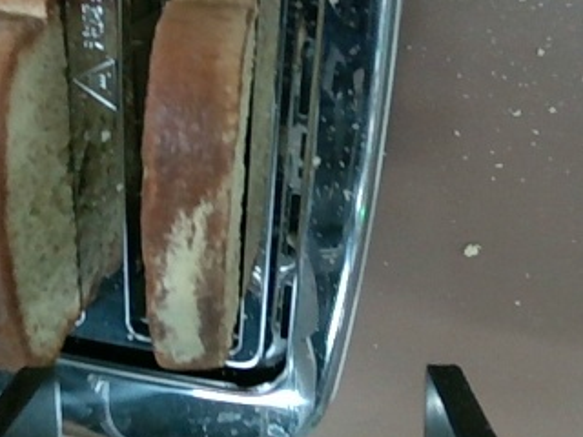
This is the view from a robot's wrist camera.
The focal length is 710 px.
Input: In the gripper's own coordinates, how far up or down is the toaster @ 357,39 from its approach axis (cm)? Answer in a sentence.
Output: It's 8.1 centimetres up.
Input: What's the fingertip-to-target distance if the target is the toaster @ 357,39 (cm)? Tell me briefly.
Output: Approximately 8.7 centimetres.
